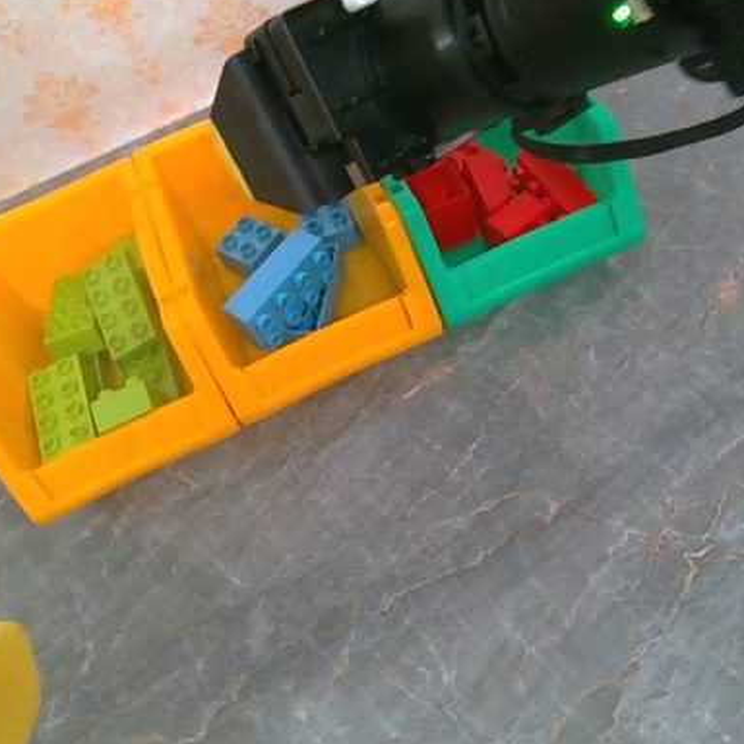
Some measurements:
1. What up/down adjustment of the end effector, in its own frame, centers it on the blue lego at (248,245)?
6.0 centimetres down.
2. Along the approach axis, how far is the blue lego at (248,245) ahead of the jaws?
39.2 centimetres.
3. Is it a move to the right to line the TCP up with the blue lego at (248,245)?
No.
